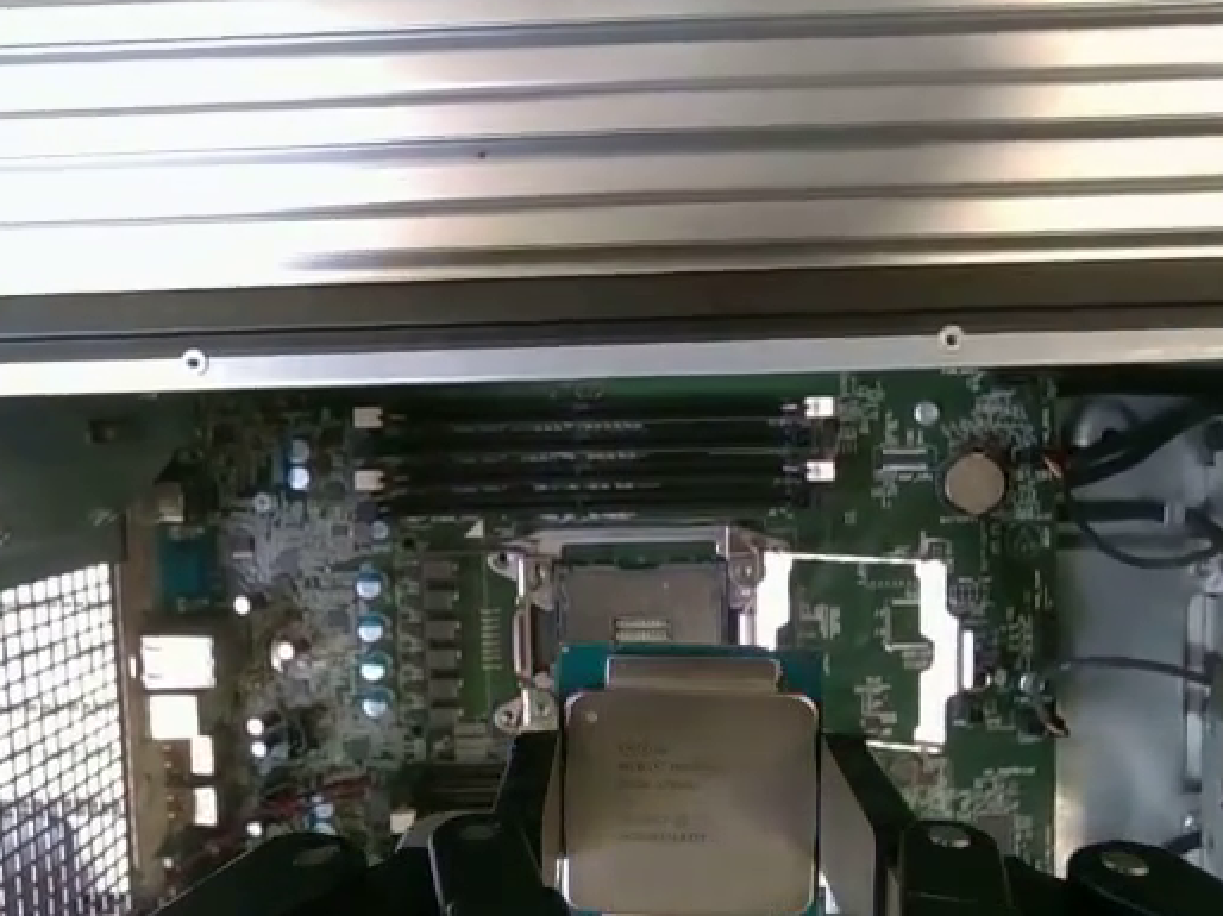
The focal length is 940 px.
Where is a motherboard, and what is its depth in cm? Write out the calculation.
Position in the image: (403, 553)
Opposite edges: (222, 619), (1050, 619)
Apparent size = 1050 - 222 = 828 px
Actual size ≈ 28.3 cm
Distance from the camera = focal length × actual size / apparent size = 940 × 28.3 / 828 = 32.1 cm
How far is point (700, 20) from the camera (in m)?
0.333
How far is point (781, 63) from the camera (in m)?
0.334
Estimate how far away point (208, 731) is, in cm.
31.0
